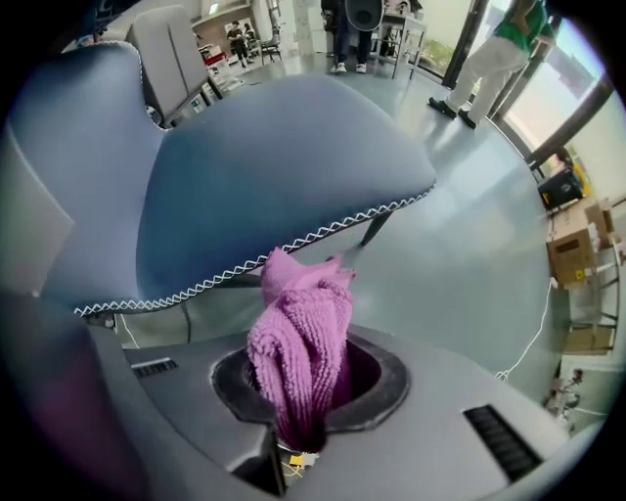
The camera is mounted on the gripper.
The actual distance between point (422, 211) and point (446, 211) is close to 6.1 in.
Measured in 3D, the distance from point (450, 241) to point (400, 213) is 11.1 in.
From the viewpoint of this photo, point (447, 222) is 21.7 in away.
Seen from the camera, point (422, 211) lies at a depth of 22.5 in.
The estimated depth of point (446, 211) from the camera is 22.2 in.
